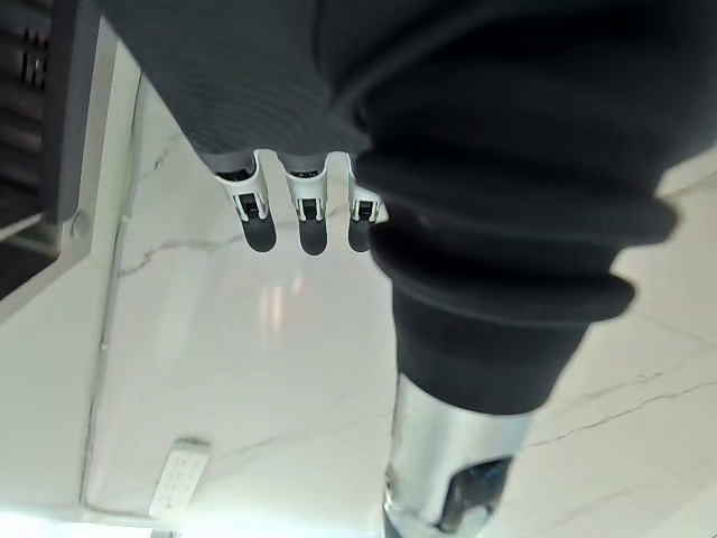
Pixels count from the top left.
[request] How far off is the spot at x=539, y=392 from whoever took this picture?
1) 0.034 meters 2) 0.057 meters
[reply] 2) 0.057 meters
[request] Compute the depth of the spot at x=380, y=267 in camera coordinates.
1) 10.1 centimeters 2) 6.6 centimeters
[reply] 2) 6.6 centimeters
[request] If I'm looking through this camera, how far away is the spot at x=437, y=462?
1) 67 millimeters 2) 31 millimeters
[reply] 1) 67 millimeters
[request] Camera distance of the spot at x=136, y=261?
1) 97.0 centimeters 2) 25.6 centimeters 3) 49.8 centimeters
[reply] 3) 49.8 centimeters
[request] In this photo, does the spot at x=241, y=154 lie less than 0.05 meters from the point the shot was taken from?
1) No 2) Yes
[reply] 1) No
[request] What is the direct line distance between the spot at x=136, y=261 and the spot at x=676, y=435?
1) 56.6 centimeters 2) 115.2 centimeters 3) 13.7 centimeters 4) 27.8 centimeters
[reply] 2) 115.2 centimeters
